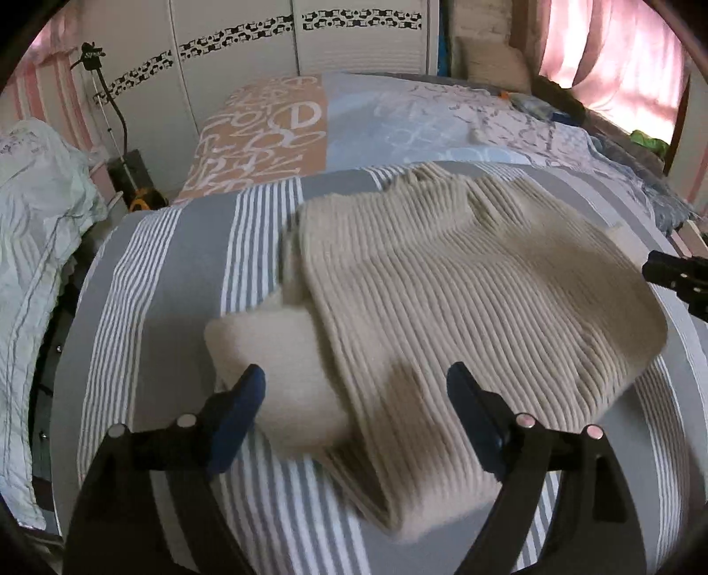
<question>Point to a grey-and-white striped bed cover, then give the depth in cm.</question>
<answer>(151, 283), 23.5 centimeters</answer>
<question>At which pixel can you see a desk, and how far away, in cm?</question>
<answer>I don't see the desk anywhere in the frame.</answer>
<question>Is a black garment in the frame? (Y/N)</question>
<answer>N</answer>
